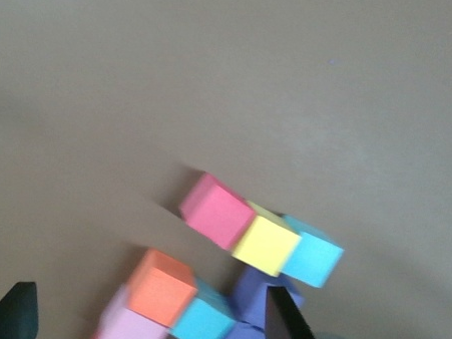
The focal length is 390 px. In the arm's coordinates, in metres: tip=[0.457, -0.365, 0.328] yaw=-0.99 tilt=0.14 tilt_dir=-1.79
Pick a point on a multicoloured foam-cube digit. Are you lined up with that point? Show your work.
Multicoloured foam-cube digit: pixel (266, 247)
Where the gripper would land: (143, 160)
Gap right in the picture ≈ 0.141 m
Gap up in the picture ≈ -0.097 m
Picture right, in the arm's axes = (cos(yaw), sin(yaw)) = (cos(-0.99), sin(-0.99)) = (0.549, -0.836)
Picture up, in the arm's axes = (-sin(yaw), cos(yaw)) = (0.836, 0.549)
Move = gap right × picture right + gap up × picture up = 0.141 × (0.549, -0.836) + (-0.097) × (0.836, 0.549) = (-0.004, -0.171) m
New position = tip + move = (0.457, -0.365) + (-0.004, -0.171) = (0.453, -0.536) m
Length of the move = √((-0.004)² + (-0.171)²) = 0.171 m
Lined up (within 0.02 m)? 0.171 ≥ 0.02, so no
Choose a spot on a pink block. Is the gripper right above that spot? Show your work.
Pink block: pixel (214, 210)
Where the gripper would land: (143, 160)
Gap right in the picture ≈ 0.081 m
Gap up in the picture ≈ -0.051 m
Picture right, in the arm's axes = (cos(yaw), sin(yaw)) = (cos(-0.99), sin(-0.99)) = (0.549, -0.836)
Picture up, in the arm's axes = (-sin(yaw), cos(yaw)) = (0.836, 0.549)
Move = gap right × picture right + gap up × picture up = 0.081 × (0.549, -0.836) + (-0.051) × (0.836, 0.549) = (0.002, -0.096) m
New position = tip + move = (0.457, -0.365) + (0.002, -0.096) = (0.459, -0.461) m
Length of the move = √(0.002² + (-0.096)²) = 0.096 m
Lined up (within 0.02 m)? 0.096 ≥ 0.02, so no
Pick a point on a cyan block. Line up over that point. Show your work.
Cyan block: pixel (207, 320)
Where the gripper would land: (143, 160)
Gap right in the picture ≈ 0.074 m
Gap up in the picture ≈ -0.194 m
Picture right, in the arm's axes = (cos(yaw), sin(yaw)) = (cos(-0.99), sin(-0.99)) = (0.549, -0.836)
Picture up, in the arm's axes = (-sin(yaw), cos(yaw)) = (0.836, 0.549)
Move = gap right × picture right + gap up × picture up = 0.074 × (0.549, -0.836) + (-0.194) × (0.836, 0.549) = (-0.122, -0.168) m
New position = tip + move = (0.457, -0.365) + (-0.122, -0.168) = (0.335, -0.533) m
Length of the move = √((-0.122)² + (-0.168)²) = 0.208 m
Lined up already (within 0.02 m)? 0.208 ≥ 0.02, so no
